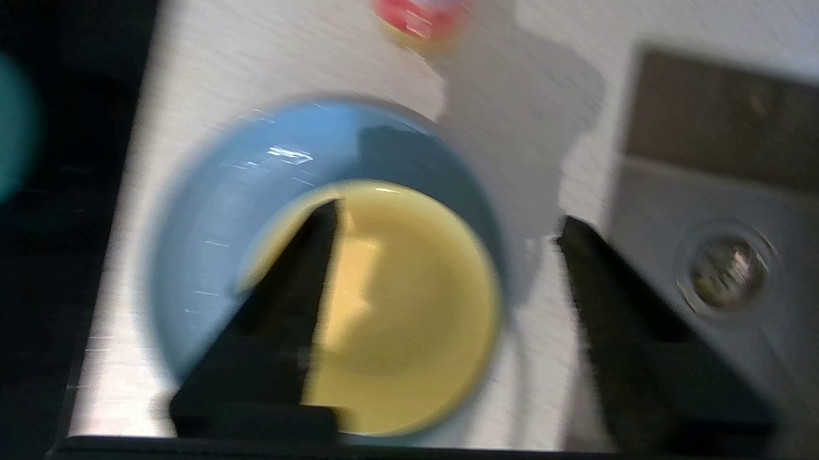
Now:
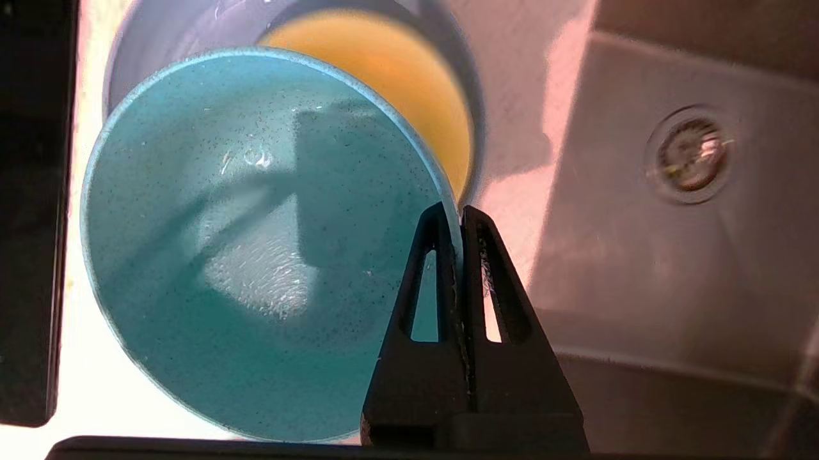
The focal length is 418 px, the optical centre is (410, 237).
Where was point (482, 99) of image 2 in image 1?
[501, 237]
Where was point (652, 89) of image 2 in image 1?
[674, 204]
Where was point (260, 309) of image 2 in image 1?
out of view
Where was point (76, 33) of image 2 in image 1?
[112, 179]
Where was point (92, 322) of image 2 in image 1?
out of view
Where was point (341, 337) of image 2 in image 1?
out of view
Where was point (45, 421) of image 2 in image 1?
out of view
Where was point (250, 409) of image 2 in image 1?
out of view
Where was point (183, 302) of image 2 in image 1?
out of view
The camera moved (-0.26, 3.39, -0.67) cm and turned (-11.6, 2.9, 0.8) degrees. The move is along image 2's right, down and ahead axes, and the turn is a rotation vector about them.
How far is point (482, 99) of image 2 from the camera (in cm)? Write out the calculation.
Match in image 1: (501, 237)
Lens distortion: small
Corrected for the turn = (501, 237) rotated by (11.6, -2.9, -0.8) degrees = (480, 150)
Parallax in y = 150 - 99 = 51 px
Pixels from centre = 150 - 237 = -87 px
Depth = (focal length * move down - pixels from centre * move ahead) / parallax = (418 * 3.39 - (-87) * (-0.67)) / 51 = (1417.02 - 58.29) / 51 = 1358.73 / 51 = 26.6 cm
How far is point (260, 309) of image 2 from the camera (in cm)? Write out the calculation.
Match in image 1: out of view, so can't triangulate
Estimated depth ≈ 16.4 cm
